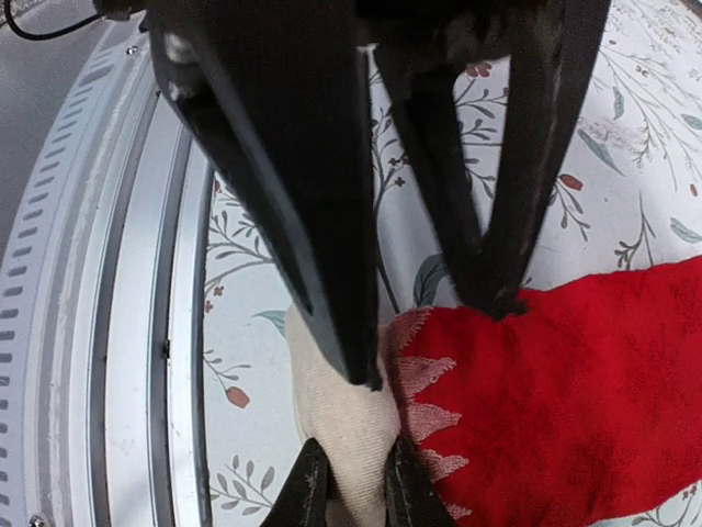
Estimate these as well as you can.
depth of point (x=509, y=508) 8.5 cm from the camera.
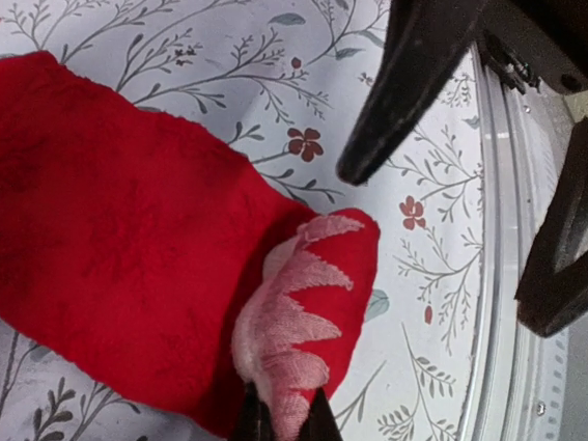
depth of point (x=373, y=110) 5.6 cm from the camera.
